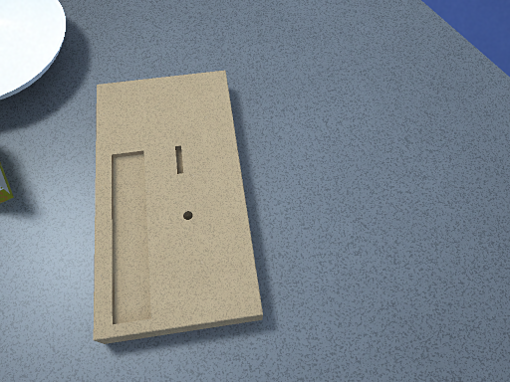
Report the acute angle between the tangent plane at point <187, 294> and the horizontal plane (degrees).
About 0 degrees
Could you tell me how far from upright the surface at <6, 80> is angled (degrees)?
About 90 degrees
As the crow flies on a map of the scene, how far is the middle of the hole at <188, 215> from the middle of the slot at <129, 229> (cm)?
About 3.9 cm
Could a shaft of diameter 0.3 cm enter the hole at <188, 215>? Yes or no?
Yes
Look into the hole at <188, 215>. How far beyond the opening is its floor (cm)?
About 0.8 cm
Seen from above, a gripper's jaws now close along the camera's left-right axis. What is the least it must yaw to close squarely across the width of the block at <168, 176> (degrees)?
About 9 degrees
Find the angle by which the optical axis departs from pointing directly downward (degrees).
About 25 degrees
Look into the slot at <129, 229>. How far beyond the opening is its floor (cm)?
About 0.5 cm
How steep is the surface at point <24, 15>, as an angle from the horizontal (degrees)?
About 33 degrees
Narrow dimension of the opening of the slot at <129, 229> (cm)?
About 2.3 cm
